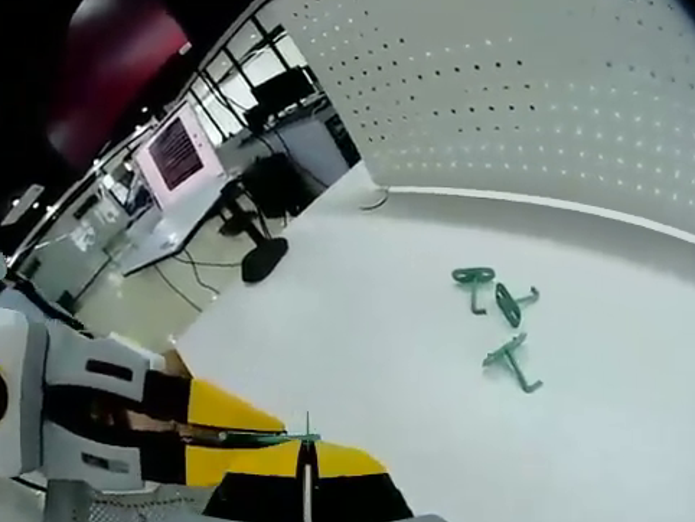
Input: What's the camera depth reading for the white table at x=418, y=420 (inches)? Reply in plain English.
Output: Approximately 8.3 inches.
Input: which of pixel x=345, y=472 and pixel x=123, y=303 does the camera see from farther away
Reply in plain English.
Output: Pixel x=123, y=303, by depth.
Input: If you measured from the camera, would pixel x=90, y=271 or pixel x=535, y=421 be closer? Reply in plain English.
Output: I'd say pixel x=535, y=421.
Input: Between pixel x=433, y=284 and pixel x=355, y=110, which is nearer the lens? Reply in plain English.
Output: pixel x=433, y=284
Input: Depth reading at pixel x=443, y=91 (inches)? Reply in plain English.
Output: Close to 12.6 inches.
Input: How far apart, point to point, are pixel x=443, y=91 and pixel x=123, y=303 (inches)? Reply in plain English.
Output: About 173.3 inches apart.
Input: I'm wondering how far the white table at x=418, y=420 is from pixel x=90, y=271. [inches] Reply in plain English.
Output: ~226.9 inches
